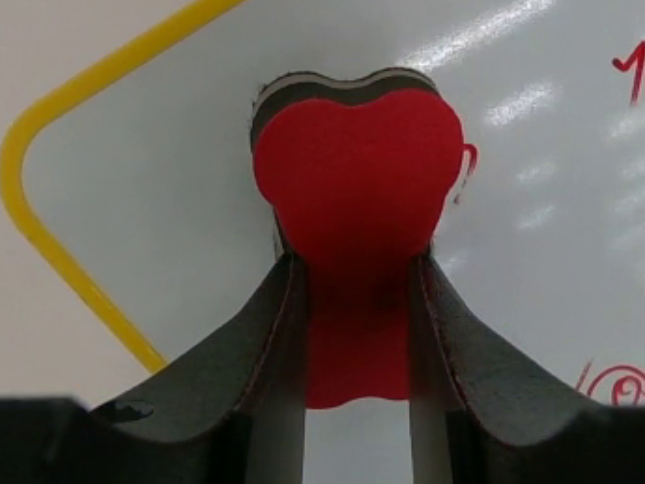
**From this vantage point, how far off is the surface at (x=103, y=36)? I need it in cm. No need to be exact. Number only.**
42

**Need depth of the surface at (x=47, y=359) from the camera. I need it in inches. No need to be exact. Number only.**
16

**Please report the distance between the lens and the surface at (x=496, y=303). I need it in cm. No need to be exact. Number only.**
22

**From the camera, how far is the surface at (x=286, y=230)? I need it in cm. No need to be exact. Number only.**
14

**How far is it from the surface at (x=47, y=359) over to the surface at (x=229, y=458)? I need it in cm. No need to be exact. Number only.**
37

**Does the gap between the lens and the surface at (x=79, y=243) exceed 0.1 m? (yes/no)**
yes

